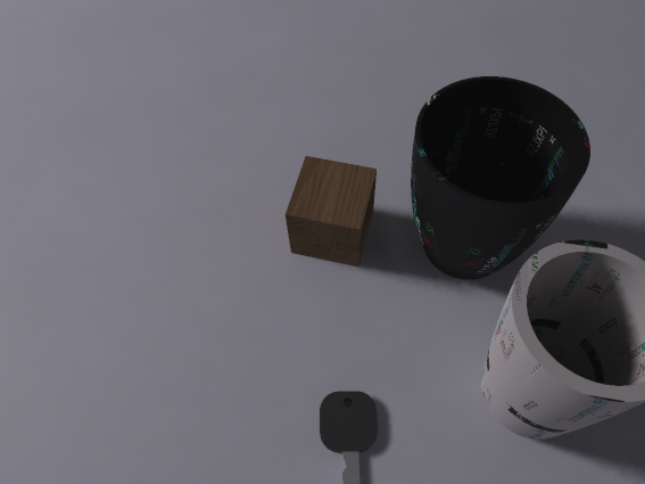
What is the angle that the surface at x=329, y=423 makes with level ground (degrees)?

0°.

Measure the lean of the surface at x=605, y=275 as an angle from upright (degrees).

3°.

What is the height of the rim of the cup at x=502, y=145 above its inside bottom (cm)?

8.2 centimetres.

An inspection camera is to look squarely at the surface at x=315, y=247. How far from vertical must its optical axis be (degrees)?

90°.

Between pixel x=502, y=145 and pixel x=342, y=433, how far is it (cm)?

15.4 centimetres.

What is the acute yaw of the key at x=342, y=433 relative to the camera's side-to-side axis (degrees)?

90°.

